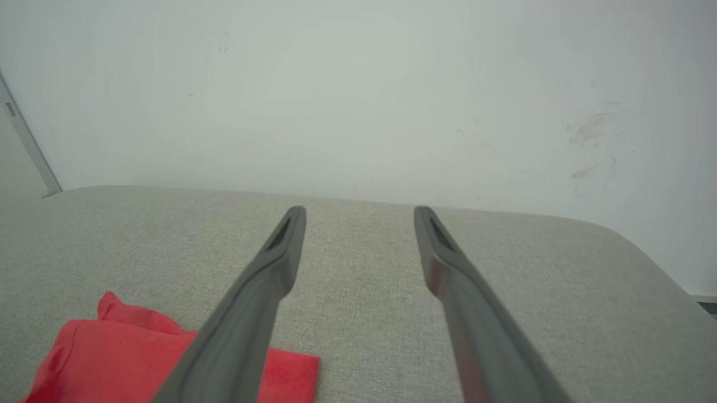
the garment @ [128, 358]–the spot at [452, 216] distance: 425 millimeters
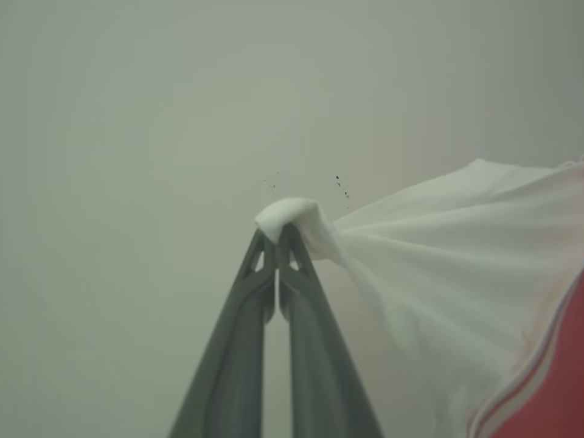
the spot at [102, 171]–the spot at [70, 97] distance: 109 millimeters
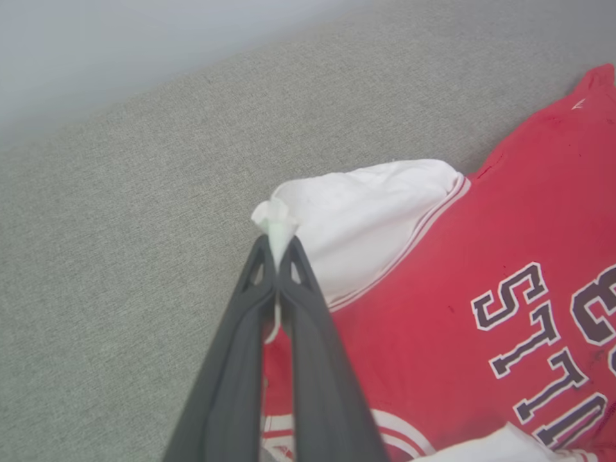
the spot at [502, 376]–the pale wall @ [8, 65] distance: 557 millimeters
